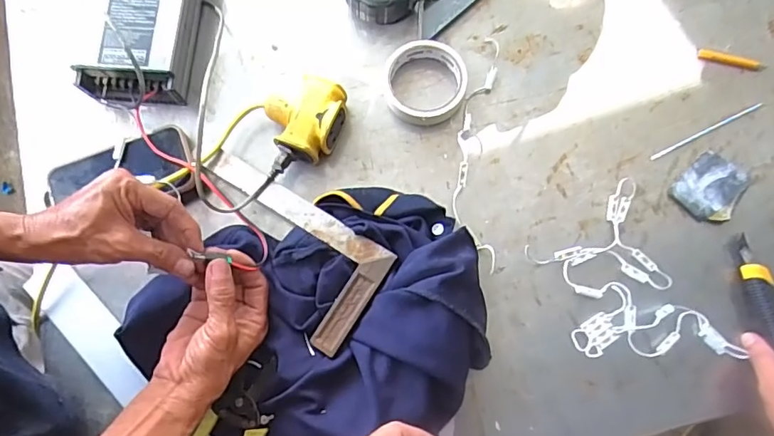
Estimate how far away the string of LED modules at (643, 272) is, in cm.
52.0
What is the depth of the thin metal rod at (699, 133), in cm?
56.5
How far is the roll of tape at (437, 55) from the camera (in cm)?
57.7
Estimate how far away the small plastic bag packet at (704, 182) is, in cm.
54.8
